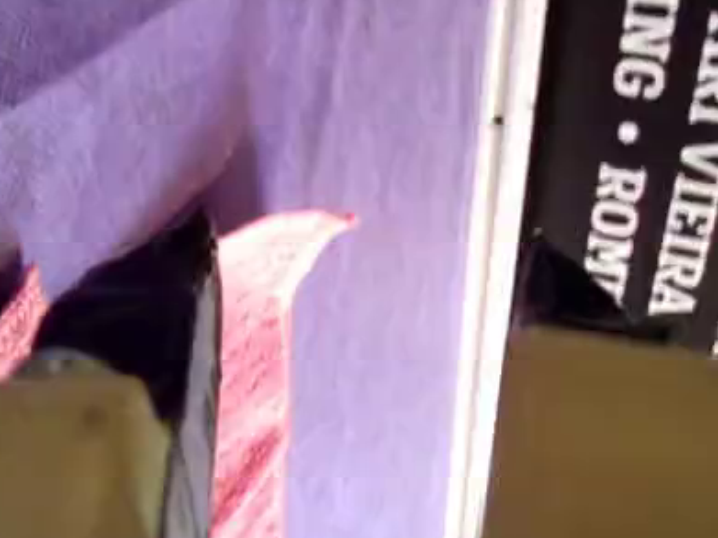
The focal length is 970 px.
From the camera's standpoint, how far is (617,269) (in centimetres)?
60.3

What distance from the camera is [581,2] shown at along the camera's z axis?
51.6 centimetres

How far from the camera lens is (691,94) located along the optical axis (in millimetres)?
524

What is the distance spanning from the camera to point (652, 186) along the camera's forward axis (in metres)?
0.562

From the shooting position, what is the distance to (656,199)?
0.566 meters

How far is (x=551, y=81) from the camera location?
54.7cm
